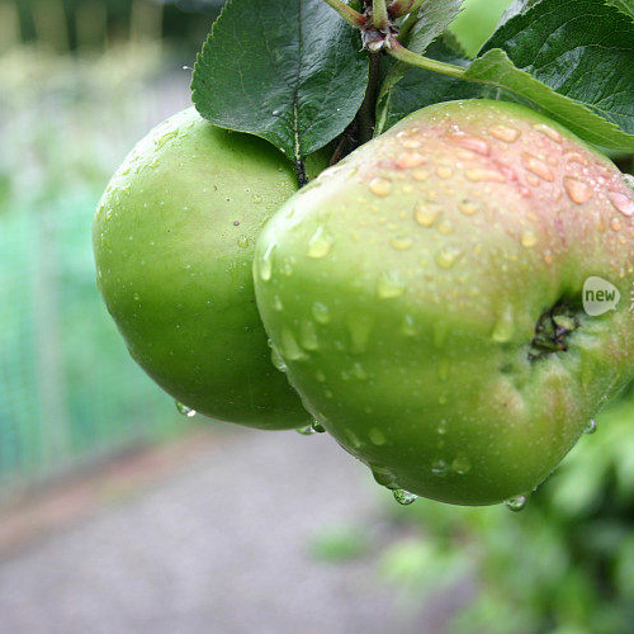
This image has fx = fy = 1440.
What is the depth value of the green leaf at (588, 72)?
The green leaf at (588, 72) sits about 0.318 metres away.

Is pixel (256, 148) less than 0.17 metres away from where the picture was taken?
No

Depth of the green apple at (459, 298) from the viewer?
About 0.281 metres from the camera.

